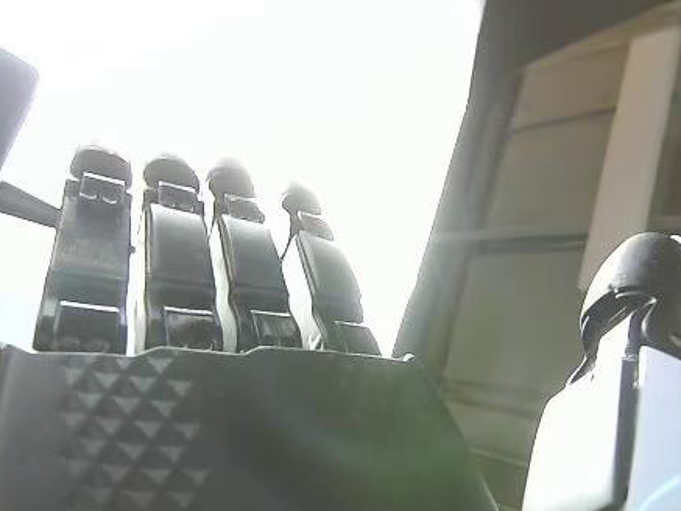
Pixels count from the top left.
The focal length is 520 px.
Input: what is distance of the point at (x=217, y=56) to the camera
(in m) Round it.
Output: 0.63 meters
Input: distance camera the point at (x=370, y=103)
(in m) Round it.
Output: 0.78 meters
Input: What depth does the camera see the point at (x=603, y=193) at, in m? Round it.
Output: 2.14 meters
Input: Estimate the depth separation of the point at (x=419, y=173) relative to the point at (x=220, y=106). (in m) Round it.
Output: 0.22 meters
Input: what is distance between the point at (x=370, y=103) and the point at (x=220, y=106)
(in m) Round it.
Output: 0.24 meters
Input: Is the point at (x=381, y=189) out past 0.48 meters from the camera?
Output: yes
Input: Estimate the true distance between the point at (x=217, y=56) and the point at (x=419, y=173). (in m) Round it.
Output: 0.36 meters
